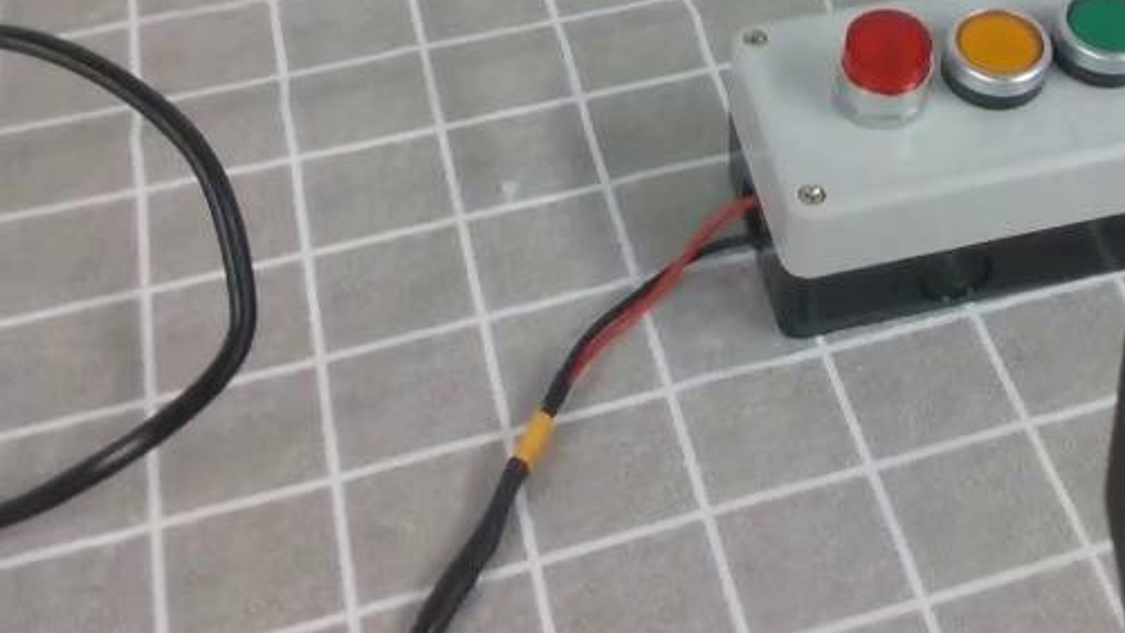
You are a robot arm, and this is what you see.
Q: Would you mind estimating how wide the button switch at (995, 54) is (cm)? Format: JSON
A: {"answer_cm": 2.8}
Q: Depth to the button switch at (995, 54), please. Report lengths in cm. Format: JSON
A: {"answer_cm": 37.1}
